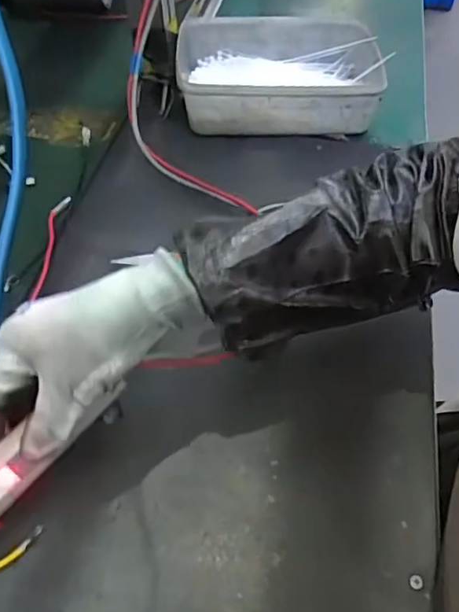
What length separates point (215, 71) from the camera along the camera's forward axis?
0.663 metres

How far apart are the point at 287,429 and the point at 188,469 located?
0.075 meters

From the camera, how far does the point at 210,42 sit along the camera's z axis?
0.654 meters

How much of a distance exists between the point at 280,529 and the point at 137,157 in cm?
36.5

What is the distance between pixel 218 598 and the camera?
368mm

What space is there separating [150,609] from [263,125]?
0.448m

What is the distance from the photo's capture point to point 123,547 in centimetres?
38.8

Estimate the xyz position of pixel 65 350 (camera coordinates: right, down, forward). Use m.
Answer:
(-0.089, 0.023, 0.330)

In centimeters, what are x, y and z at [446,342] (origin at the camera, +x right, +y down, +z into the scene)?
(30.4, 5.0, 77.2)

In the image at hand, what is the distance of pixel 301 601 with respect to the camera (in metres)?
0.364

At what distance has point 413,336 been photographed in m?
0.443

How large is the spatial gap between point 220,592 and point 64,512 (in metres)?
0.112

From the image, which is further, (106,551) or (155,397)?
(155,397)

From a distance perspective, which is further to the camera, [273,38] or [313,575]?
[273,38]

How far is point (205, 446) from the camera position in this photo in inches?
16.66

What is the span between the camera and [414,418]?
16.58 inches

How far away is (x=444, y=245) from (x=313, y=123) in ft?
0.975

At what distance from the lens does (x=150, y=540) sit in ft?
1.277

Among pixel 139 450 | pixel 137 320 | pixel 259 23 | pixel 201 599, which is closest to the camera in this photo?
pixel 137 320

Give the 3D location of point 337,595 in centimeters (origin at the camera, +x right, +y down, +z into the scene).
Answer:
(6.8, 17.5, 36.5)

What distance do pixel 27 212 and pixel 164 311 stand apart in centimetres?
31.2

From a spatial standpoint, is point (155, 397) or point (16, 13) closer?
point (155, 397)

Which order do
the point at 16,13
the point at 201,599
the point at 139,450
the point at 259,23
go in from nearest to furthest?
the point at 201,599
the point at 139,450
the point at 259,23
the point at 16,13
